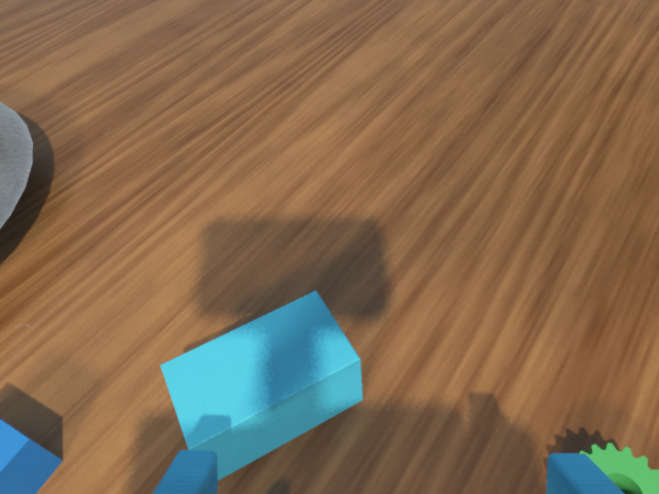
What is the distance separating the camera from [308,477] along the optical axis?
5.96 inches

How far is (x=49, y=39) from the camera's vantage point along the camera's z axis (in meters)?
0.35

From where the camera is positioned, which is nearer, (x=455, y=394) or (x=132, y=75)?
(x=455, y=394)

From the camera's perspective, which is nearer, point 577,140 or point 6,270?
point 6,270

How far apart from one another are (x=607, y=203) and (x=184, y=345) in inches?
7.23

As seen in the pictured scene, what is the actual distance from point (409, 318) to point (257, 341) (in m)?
0.06

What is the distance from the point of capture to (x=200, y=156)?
25.4cm

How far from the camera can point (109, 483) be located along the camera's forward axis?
0.508 ft

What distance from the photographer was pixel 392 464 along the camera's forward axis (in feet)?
0.50

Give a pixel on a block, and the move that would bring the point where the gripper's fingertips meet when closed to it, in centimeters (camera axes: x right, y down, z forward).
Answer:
(264, 382), offset (-3.0, -1.0, 3.3)

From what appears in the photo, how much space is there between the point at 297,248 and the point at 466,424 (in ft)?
0.31

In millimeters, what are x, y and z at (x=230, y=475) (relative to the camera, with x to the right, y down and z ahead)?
(-31, 71, 154)

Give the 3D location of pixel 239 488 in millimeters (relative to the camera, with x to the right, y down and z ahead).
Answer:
(-27, 73, 151)

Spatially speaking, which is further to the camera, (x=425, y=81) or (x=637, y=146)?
(x=425, y=81)

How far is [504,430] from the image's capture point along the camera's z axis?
0.16 metres

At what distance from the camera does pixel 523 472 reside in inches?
5.82

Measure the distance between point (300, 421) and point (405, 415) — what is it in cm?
3.5

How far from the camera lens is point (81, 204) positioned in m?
0.24
